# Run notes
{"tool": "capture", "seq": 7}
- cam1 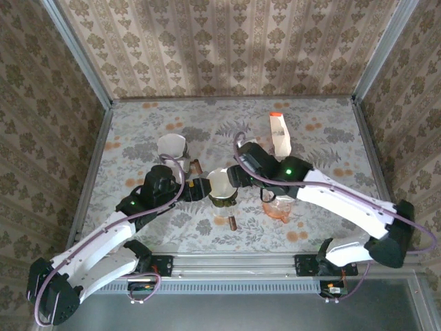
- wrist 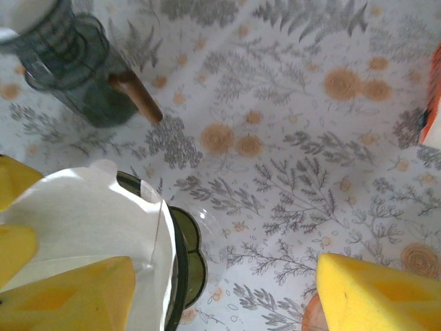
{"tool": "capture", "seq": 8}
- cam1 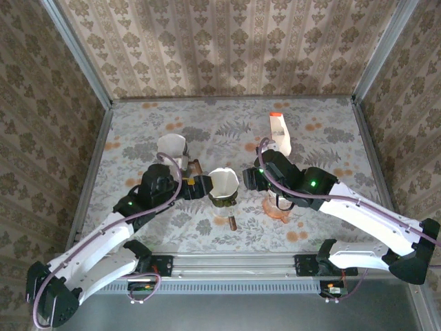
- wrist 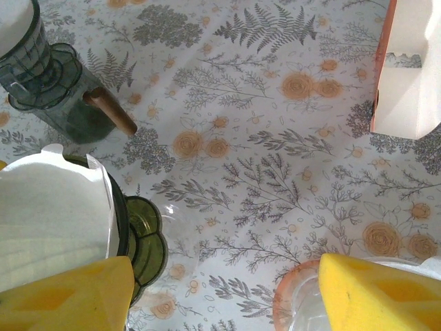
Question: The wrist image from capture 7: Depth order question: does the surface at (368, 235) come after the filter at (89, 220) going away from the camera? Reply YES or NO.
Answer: YES.

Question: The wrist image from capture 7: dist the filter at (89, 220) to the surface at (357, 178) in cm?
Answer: 27.8

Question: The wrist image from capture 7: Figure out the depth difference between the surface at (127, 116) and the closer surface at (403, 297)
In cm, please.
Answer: 28.1

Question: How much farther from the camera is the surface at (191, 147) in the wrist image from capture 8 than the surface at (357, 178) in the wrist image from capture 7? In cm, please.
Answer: 5.9

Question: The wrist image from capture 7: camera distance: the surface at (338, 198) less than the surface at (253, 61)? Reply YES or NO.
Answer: YES.

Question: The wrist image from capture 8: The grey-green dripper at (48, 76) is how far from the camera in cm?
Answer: 29.1

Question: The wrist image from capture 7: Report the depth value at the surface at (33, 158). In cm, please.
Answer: 35.9

